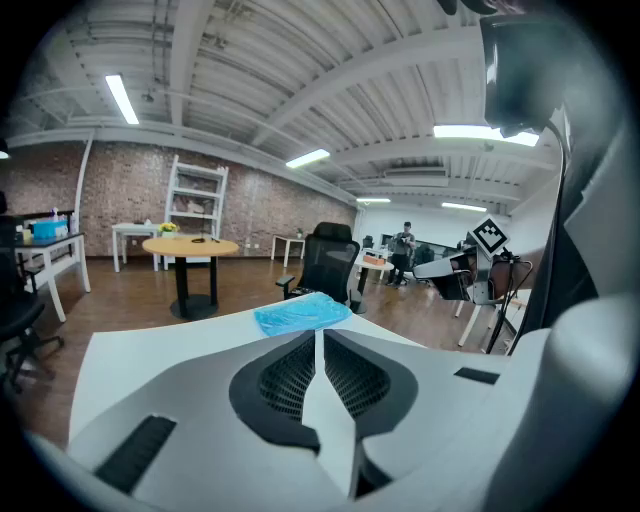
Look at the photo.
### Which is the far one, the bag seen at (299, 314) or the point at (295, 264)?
point at (295, 264)

